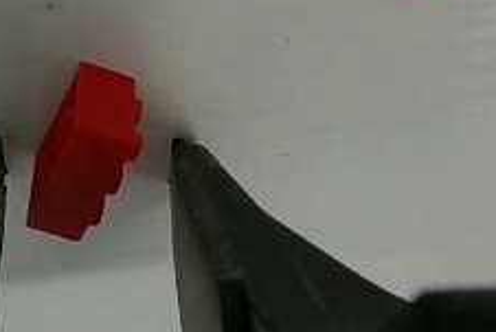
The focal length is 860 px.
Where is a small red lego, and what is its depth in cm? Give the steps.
Position in the image: (84, 152)
Endpoints: (50, 231), (125, 75)
Size in pixels = sqrt((125 - 50)^2 + (231 - 75)^2) = 173 px
True size ≈ 2.8 cm
Distance from the camera = focal length * true size / size in pixels = 860 * 2.8 / 173 = 13.9 cm
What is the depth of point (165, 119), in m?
0.144
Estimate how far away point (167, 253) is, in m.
0.165
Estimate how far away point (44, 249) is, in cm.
16.5
